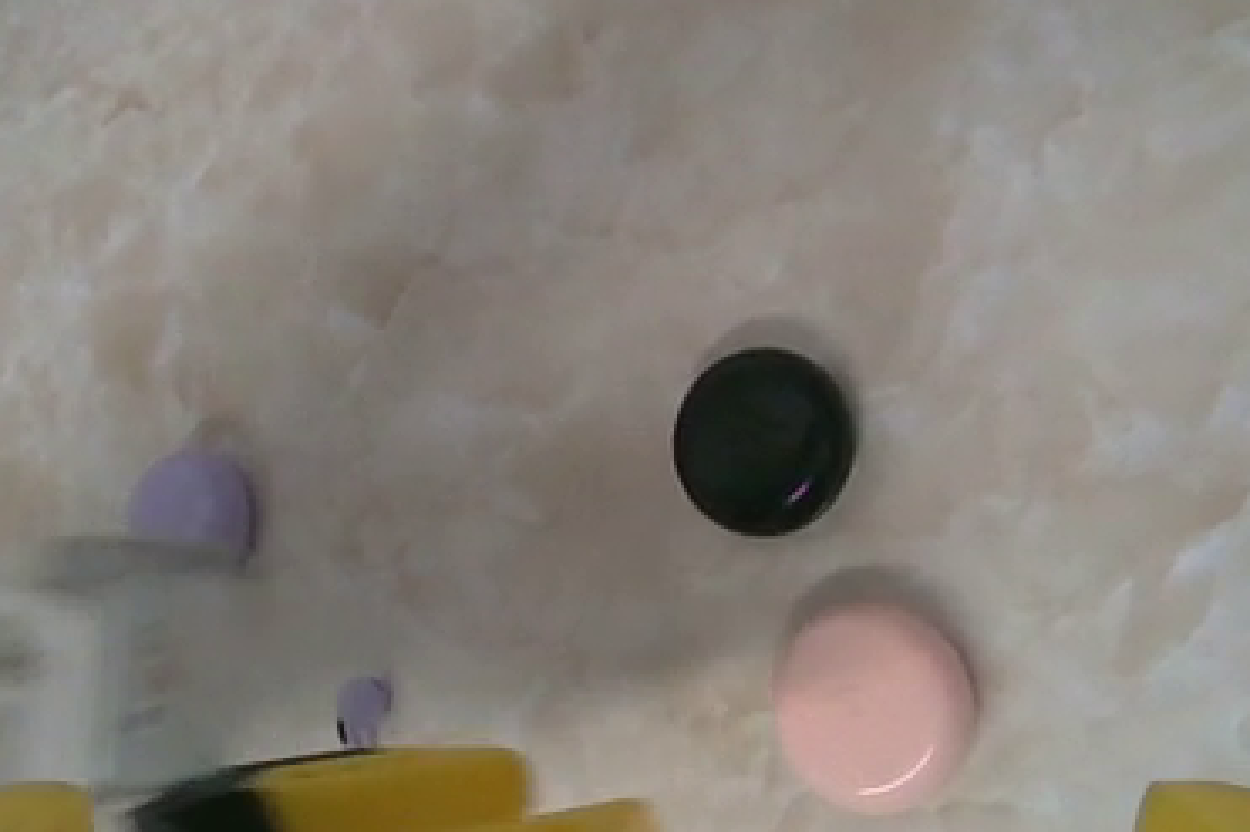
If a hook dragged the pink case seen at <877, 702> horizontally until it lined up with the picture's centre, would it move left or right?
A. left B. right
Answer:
A
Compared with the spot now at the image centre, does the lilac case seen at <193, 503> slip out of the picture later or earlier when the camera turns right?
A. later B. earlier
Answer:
B
